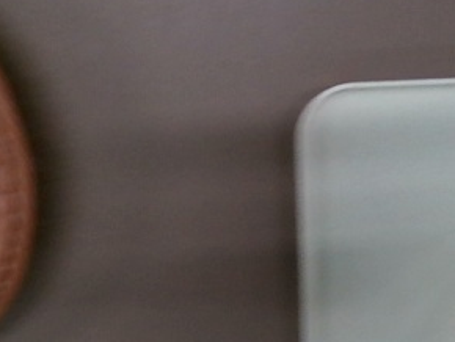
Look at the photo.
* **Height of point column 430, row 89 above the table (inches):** 0.0
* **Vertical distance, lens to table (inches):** 15.8
